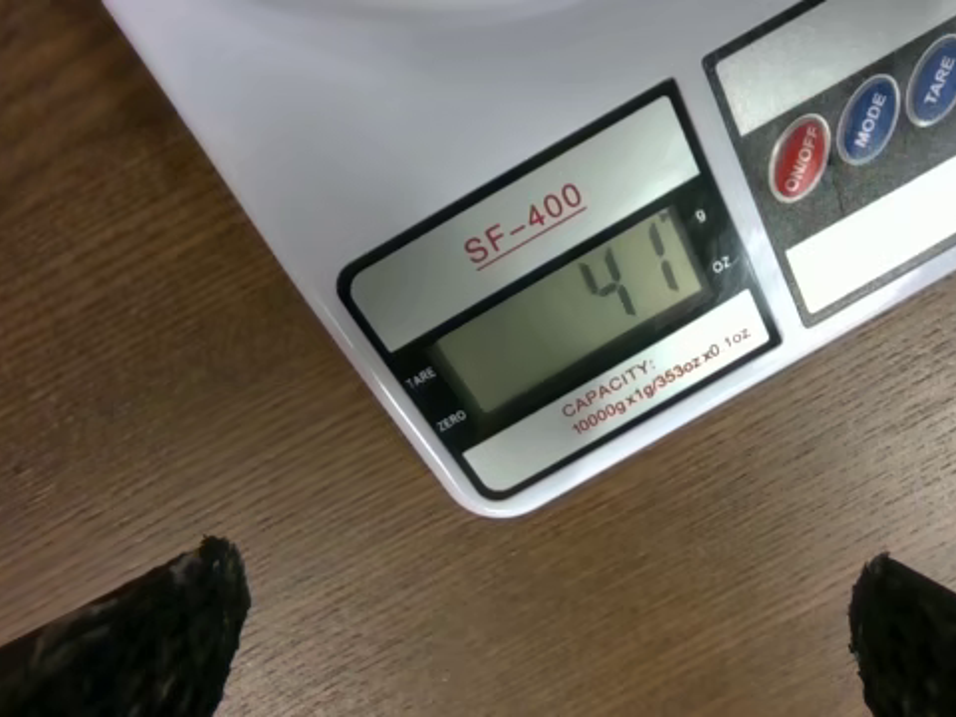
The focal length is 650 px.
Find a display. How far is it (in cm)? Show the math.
Pixel: (632, 277)
Endpoints: (455, 379), (687, 248)
Span in the image = sqrt((687 - 455)^2 + (379 - 248)^2) = 266 px
Physical span ≈ 5.0 cm
Distance = focal length * physical span / span in the image = 650 * 5.0 / 266 = 12.2 cm
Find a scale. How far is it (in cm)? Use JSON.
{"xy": [592, 200], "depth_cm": 11.4}
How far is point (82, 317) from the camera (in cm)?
12.9
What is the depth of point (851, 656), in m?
0.173
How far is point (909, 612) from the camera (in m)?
0.081
